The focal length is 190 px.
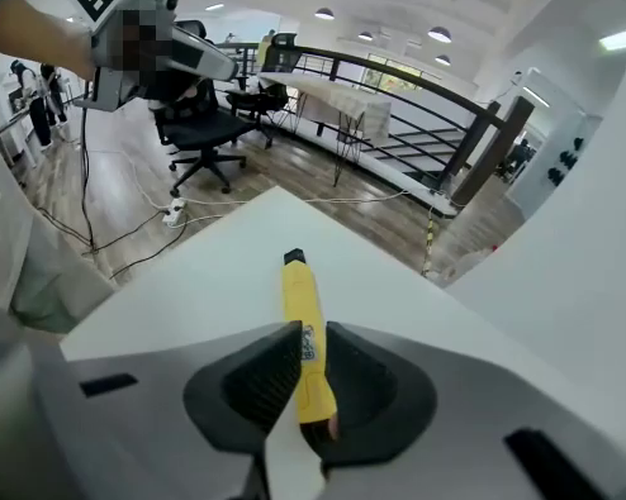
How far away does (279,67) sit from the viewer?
152.0cm

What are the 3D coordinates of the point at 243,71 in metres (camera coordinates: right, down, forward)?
(-0.952, -2.391, 1.864)

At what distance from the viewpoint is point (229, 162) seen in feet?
5.173

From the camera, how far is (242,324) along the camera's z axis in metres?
0.152

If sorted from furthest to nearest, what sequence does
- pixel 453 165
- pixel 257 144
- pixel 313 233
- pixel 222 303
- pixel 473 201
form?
pixel 473 201 → pixel 257 144 → pixel 453 165 → pixel 313 233 → pixel 222 303

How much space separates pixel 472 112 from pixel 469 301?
1547mm

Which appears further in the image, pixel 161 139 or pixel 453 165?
pixel 453 165

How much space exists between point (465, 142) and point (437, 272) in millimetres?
1161

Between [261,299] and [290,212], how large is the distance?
0.388 feet

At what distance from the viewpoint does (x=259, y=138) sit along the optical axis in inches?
76.49

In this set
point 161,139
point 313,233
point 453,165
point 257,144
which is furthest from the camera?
point 257,144

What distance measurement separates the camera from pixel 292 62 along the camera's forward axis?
4.703 feet

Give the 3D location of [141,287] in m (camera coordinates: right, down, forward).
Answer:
(-0.162, 0.040, 0.146)

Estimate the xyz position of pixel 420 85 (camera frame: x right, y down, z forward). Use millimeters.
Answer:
(926, -1380, 1155)

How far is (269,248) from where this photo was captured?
201 millimetres

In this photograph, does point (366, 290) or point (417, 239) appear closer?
point (366, 290)

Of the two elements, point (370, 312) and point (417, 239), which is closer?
point (370, 312)

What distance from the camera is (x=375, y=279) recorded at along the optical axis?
0.670 ft

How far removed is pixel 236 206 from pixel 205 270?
1.246m

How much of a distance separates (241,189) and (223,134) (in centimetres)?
45.3

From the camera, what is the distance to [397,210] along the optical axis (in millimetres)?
1615

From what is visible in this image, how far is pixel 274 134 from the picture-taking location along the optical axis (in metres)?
2.047

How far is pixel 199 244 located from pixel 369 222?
4.589 feet
